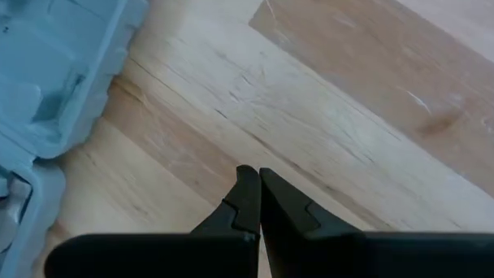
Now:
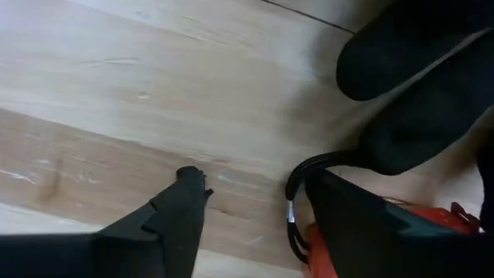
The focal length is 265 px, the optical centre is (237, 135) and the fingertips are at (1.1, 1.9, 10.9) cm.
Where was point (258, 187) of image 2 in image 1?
out of view
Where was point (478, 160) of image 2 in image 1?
out of view
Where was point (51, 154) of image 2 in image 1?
[469, 92]
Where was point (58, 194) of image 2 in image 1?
[444, 131]
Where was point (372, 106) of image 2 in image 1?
out of view
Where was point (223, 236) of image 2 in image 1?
out of view
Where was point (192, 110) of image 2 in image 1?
out of view
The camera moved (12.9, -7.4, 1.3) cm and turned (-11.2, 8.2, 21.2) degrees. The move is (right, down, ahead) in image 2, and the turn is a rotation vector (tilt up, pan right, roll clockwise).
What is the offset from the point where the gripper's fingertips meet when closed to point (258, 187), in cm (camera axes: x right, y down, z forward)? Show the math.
Same point in image 1: out of view, so can't triangulate
Depth by eye: about 10.3 cm
Right of the camera = (x - centre x) * depth / focal length = (258 - 237) * 10.3 / 265 = 0.8 cm
Down from the camera = (y - centre y) * depth / focal length = (187 - 135) * 10.3 / 265 = 2.0 cm
Offset = (right, down, depth) - fingertips = (0.8, 2.0, 10.3) - (1.1, 1.9, 10.9) = (-0.3, 0.1, -0.6) cm
Between the fingers? yes
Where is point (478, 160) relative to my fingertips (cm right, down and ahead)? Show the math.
Same point in image 1: out of view, so can't triangulate
Depth by eye: about 9.8 cm
Right of the camera = (x - centre x) * depth / focal length = (478 - 237) * 9.8 / 265 = 8.9 cm
Down from the camera = (y - centre y) * depth / focal length = (160 - 135) * 9.8 / 265 = 0.9 cm
Offset = (right, down, depth) - fingertips = (8.9, 0.9, 9.8) - (1.1, 1.9, 10.9) = (7.8, -1.0, -1.1) cm
Between the fingers? no
